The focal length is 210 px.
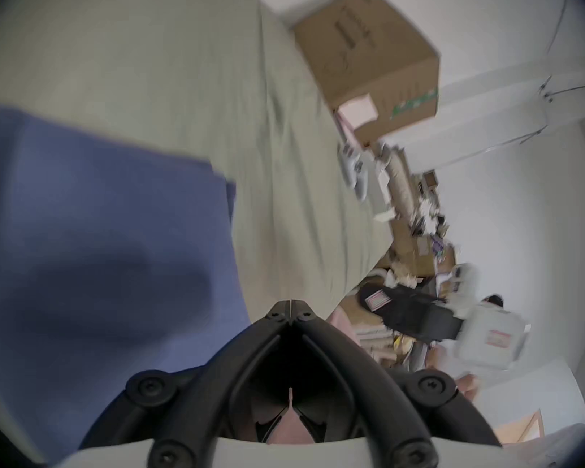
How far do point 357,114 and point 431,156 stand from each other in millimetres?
2229

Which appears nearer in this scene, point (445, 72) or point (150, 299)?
point (150, 299)

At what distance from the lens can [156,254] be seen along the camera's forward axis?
12.6 cm

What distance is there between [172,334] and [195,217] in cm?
9.5

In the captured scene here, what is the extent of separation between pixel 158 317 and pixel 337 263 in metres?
0.321

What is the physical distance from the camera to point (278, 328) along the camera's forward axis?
0.084 metres

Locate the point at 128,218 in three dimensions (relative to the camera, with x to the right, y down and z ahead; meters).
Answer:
(-0.114, -0.008, 0.113)

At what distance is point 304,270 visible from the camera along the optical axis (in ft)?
0.944

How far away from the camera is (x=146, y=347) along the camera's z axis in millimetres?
102

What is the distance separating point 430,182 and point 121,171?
324.2 centimetres

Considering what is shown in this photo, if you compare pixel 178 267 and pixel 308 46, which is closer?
pixel 178 267

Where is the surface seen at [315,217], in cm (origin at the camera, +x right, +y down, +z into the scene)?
(3.9, -2.9, 35.0)

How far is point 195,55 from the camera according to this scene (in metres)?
0.186

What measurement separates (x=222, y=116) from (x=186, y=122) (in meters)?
0.058

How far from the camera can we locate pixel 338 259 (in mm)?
394

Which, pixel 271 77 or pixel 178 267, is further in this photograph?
pixel 271 77

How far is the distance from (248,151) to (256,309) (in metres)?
0.187

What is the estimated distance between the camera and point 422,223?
1491 mm

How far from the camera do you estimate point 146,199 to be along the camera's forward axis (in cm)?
12.6

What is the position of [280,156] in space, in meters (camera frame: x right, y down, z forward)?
(-0.019, -0.118, 0.297)

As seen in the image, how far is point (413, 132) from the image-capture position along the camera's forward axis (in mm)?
1988

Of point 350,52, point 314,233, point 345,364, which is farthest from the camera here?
point 350,52

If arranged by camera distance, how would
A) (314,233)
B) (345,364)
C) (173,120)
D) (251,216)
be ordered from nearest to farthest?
(345,364)
(173,120)
(251,216)
(314,233)
